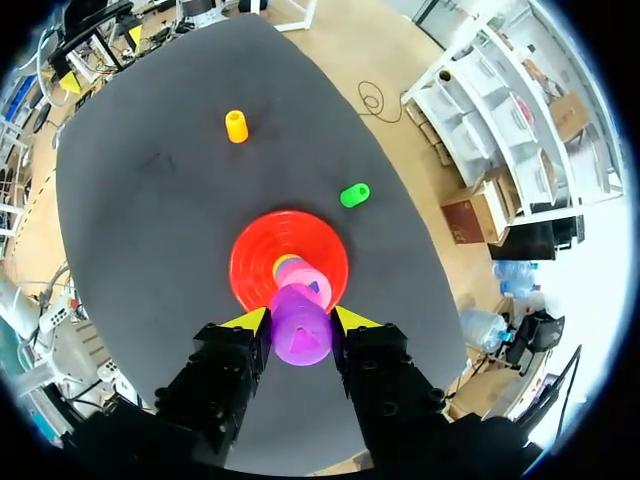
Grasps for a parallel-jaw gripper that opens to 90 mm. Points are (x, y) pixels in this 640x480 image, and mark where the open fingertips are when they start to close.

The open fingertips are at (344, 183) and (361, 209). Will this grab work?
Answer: Yes

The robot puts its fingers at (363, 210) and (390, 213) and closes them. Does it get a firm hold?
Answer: No

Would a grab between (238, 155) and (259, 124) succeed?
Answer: No

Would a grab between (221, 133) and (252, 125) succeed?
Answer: Yes

